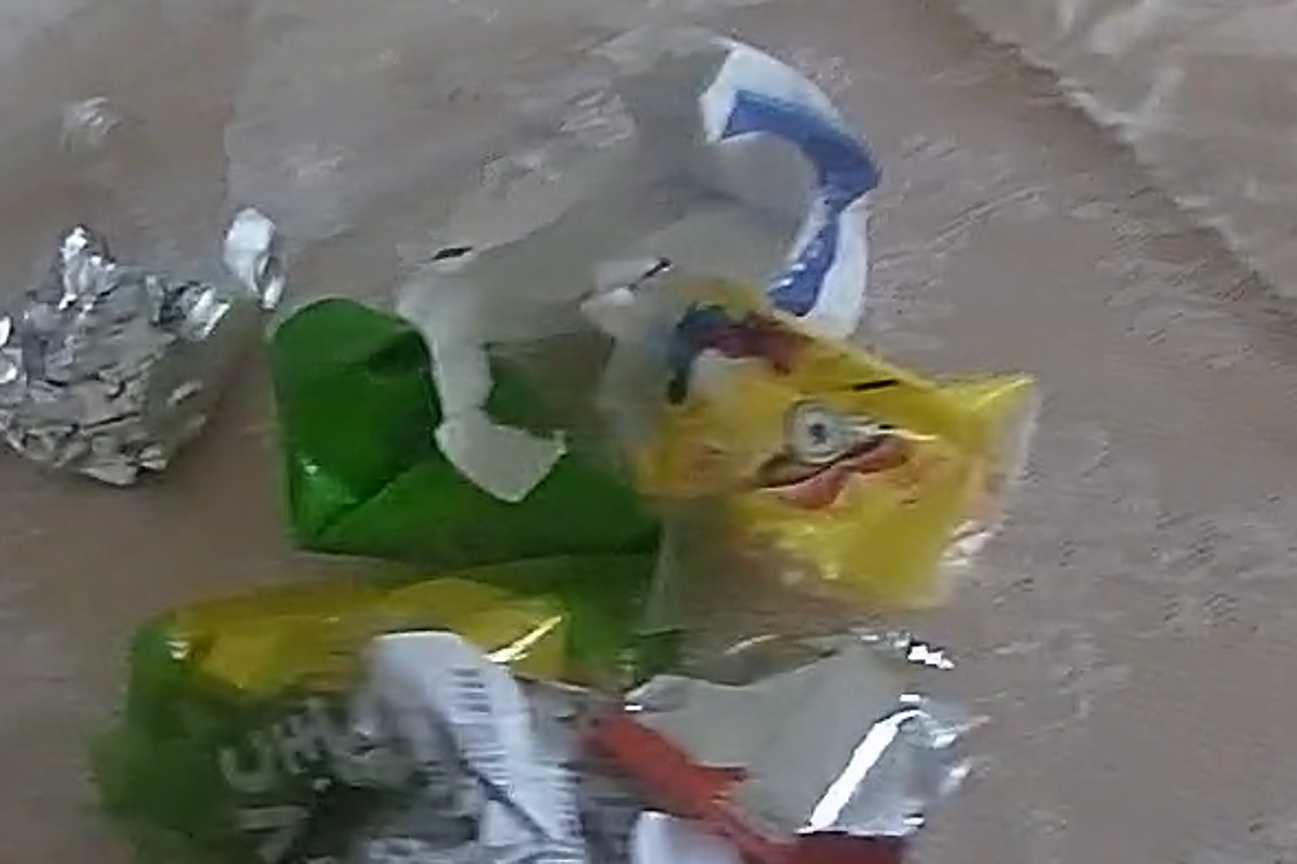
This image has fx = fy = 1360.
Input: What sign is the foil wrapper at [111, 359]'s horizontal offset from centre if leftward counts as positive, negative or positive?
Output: positive
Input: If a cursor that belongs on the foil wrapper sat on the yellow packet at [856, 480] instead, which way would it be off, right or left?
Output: right
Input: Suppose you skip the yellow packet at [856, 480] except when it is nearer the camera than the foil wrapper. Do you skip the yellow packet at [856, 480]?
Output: no
